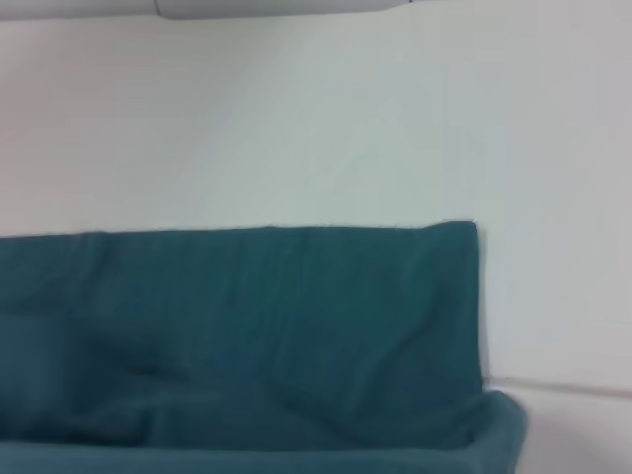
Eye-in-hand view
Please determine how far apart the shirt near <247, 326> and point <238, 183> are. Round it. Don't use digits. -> Eighteen centimetres.
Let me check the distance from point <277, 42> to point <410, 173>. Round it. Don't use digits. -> Thirty-three centimetres.
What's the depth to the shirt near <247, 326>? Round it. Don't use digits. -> Forty-six centimetres.
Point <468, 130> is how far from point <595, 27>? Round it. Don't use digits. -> Twenty-four centimetres.
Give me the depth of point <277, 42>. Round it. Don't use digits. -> Seventy-nine centimetres.
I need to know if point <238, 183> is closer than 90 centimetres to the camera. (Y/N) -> Y.
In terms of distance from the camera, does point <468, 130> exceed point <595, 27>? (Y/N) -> N.
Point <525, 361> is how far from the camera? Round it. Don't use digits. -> Forty-one centimetres.
